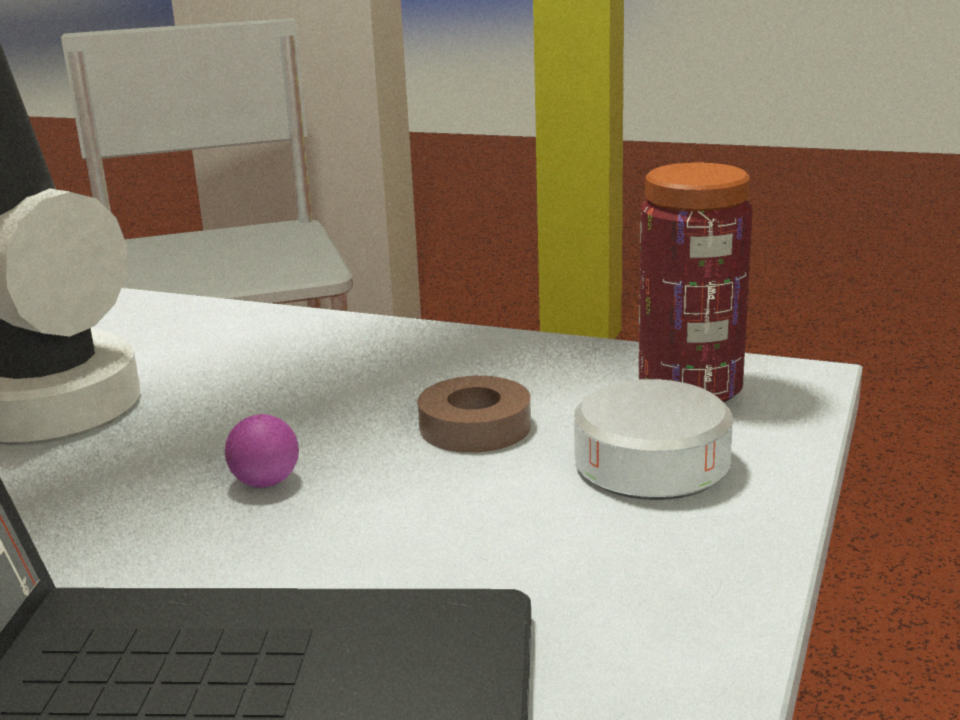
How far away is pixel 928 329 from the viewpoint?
284.2cm

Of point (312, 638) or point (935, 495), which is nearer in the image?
point (312, 638)

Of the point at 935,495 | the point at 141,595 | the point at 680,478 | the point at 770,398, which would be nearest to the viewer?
the point at 141,595

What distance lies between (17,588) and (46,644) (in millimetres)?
31

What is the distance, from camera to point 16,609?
49.0cm

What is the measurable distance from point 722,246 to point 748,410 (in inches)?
4.16

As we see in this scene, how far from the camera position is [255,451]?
1.978 ft

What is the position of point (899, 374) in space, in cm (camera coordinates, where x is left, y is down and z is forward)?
(-95.5, 3.3, 259.9)

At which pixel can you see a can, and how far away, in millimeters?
(653, 439), 583 millimeters

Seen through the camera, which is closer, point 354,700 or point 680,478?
point 354,700

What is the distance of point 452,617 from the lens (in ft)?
1.600

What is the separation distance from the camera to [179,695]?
446 millimetres

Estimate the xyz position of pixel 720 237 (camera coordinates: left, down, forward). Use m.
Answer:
(-0.137, -0.070, 0.649)

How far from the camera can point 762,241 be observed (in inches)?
140.63

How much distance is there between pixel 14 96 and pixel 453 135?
471.4cm

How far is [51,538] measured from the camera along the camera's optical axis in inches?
23.02

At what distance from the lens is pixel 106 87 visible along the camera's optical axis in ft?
6.860

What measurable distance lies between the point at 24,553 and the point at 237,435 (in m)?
0.134
